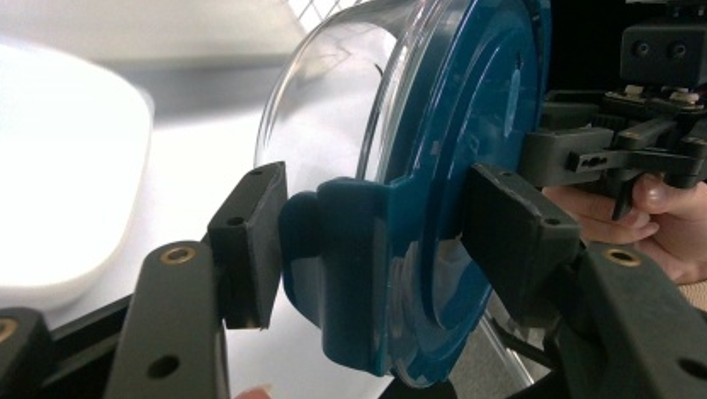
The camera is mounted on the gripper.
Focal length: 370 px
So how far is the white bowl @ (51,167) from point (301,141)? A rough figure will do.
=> Looks like 0.17 meters.
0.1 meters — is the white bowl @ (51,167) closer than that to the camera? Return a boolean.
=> false
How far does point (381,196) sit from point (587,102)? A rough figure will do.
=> Close to 0.23 meters.
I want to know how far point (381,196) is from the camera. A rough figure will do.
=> The camera is 0.08 meters from point (381,196).
